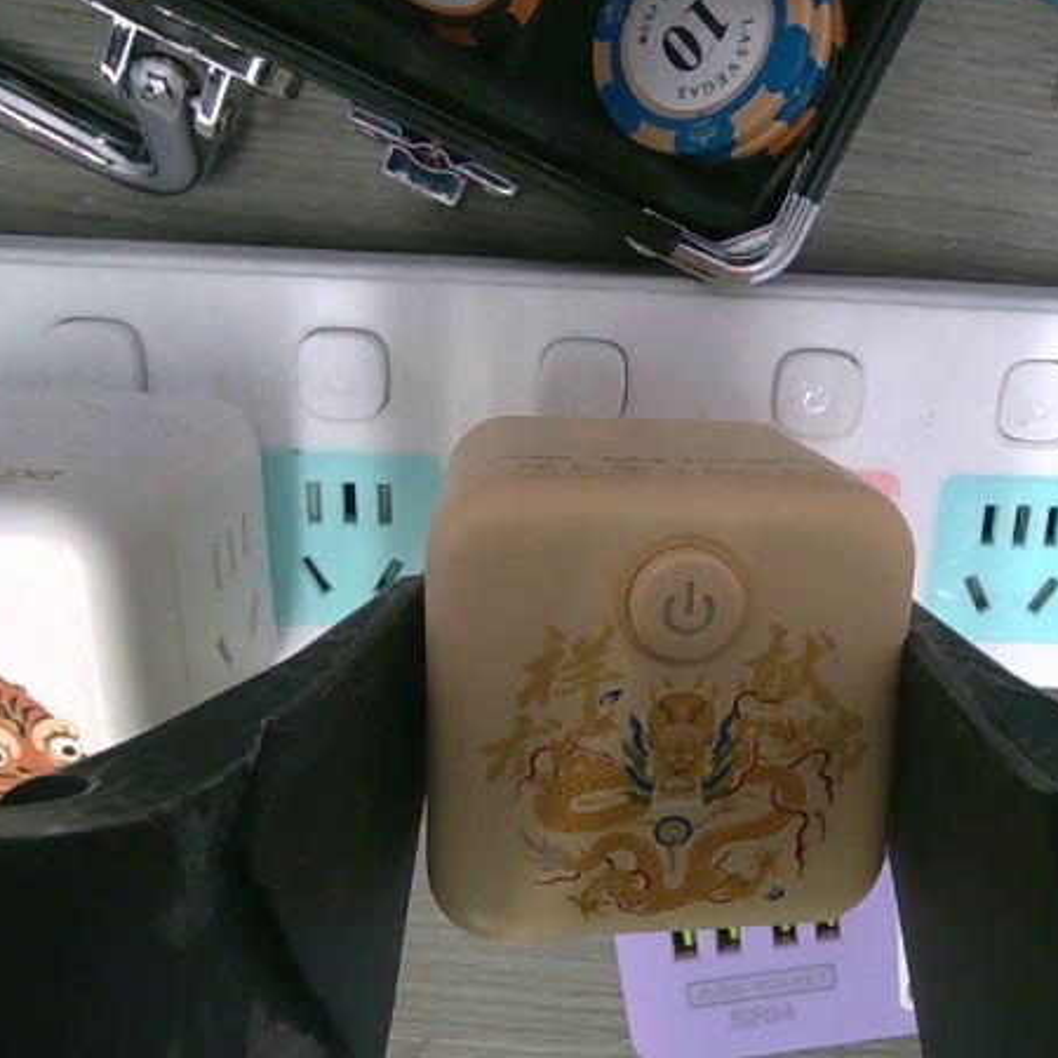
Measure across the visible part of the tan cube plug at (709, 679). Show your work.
True size ≈ 5.4 cm
Edges: (429, 679), (896, 679)
Size in pixels = 896 − 429 = 467 px
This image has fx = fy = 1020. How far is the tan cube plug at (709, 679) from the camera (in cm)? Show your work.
Depth = focal length × true size / size in pixels = 1020 × 5.4 / 467 = 11.8 cm
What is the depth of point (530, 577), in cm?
11.0
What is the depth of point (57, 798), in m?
0.073
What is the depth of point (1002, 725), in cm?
9.4
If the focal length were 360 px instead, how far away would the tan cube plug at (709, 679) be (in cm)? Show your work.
Depth = focal length × true size / size in pixels = 360 × 5.4 / 467 = 4.2 cm
